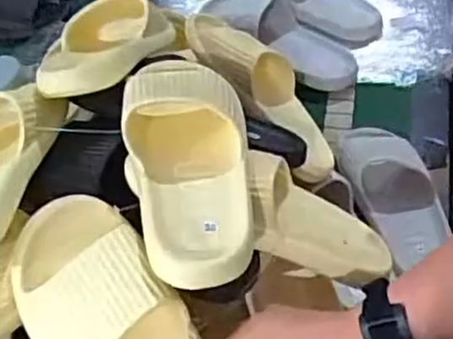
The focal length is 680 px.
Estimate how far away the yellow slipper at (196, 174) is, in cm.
57.8
